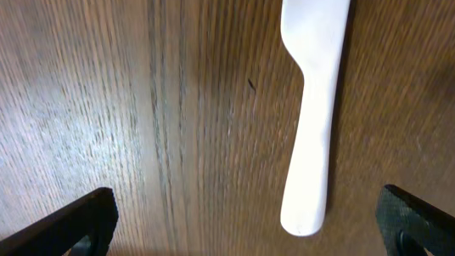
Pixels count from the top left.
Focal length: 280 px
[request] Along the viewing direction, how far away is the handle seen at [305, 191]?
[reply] About 13.8 cm.
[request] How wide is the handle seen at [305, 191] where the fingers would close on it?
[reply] About 1.5 cm.
